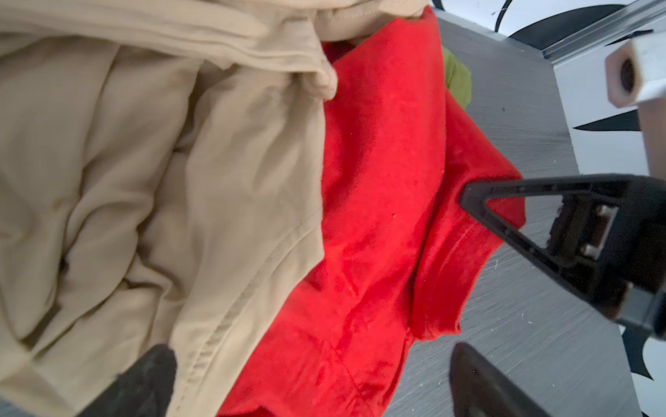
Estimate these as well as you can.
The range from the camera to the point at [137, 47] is 12.9 cm.
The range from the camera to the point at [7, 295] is 10.9 cm.
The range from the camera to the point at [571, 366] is 46.6 cm.
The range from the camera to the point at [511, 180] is 20.5 cm.
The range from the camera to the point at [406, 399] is 28.8 cm.
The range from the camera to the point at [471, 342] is 35.1 cm.
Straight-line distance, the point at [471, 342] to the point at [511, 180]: 21.2 cm.
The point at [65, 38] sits 11.2 cm from the camera.
